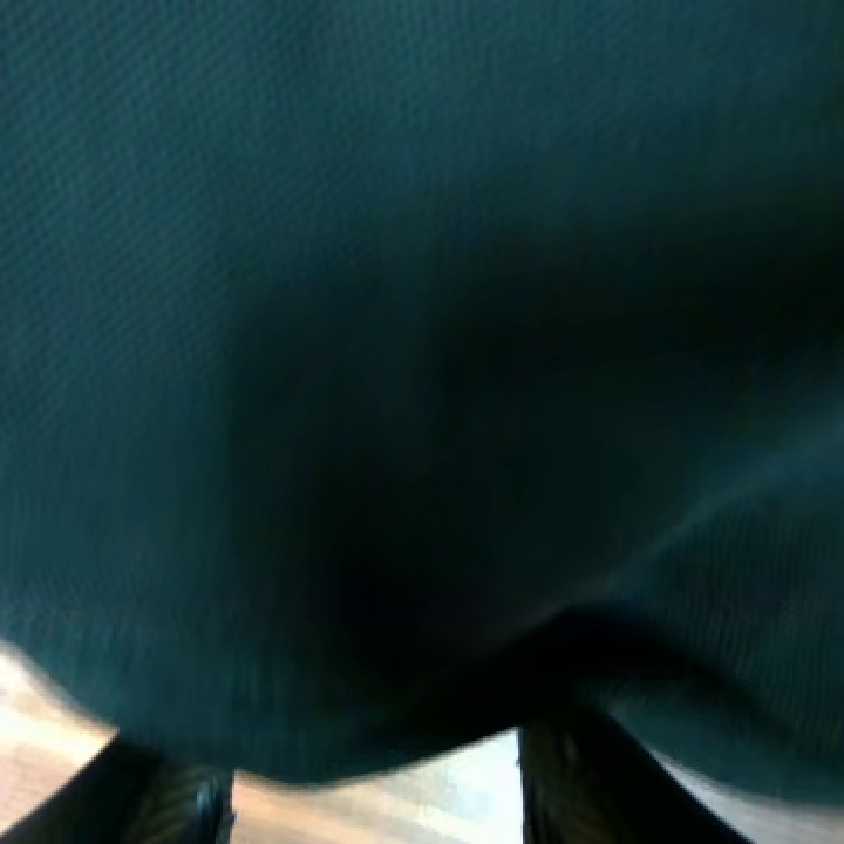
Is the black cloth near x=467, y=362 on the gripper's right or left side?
Right

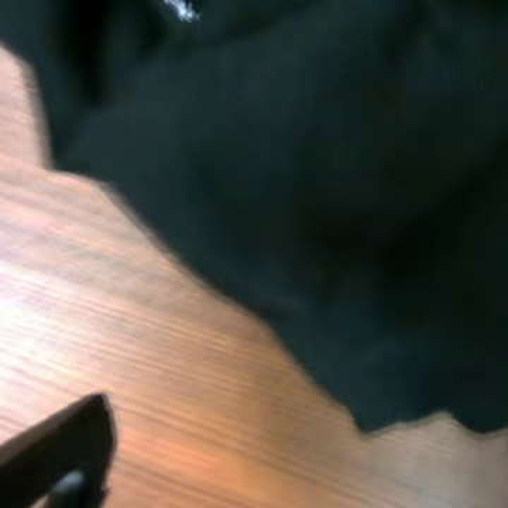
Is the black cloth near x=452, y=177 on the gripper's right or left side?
Right

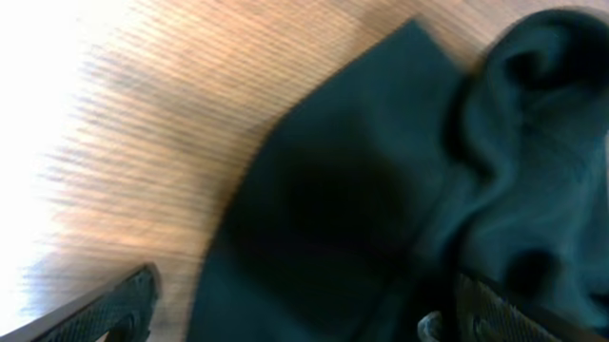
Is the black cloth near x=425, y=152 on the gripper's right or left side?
Right

